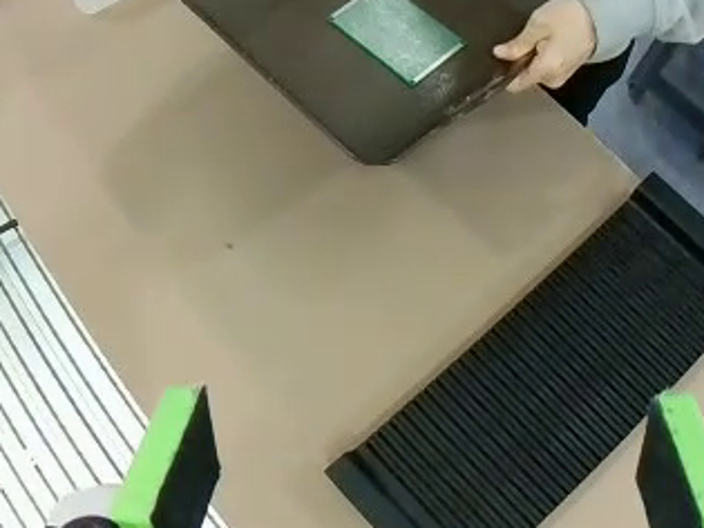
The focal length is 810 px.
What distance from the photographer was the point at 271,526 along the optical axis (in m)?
0.782

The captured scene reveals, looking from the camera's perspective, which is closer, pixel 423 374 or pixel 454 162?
pixel 423 374

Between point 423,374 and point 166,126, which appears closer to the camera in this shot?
point 423,374

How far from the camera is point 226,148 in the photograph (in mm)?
936

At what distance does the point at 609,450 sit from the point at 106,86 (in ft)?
2.424

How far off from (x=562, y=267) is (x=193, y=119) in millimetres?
470

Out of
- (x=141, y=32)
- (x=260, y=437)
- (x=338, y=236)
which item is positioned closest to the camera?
(x=260, y=437)

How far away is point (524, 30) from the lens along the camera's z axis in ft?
2.429

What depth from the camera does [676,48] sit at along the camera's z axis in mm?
1721

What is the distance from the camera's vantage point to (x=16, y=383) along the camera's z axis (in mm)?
992

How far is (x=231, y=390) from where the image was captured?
0.834 metres

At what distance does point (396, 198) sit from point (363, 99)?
0.601 feet

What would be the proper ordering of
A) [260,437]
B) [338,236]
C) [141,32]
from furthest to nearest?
[141,32], [338,236], [260,437]

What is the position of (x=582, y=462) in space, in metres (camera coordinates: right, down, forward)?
(0.226, 0.201, 0.762)

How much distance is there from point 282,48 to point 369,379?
0.348m

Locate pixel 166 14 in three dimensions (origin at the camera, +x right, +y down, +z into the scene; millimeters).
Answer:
(-251, -326, 1013)

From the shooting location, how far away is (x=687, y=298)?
31.78 inches

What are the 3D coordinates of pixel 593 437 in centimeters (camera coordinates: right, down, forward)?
(23.9, 17.8, 76.9)

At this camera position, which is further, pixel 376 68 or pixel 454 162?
pixel 454 162

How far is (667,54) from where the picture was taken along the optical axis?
5.746 feet

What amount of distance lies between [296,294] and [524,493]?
12.54 inches

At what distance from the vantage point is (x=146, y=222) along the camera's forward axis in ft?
2.985

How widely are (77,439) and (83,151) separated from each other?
360 millimetres
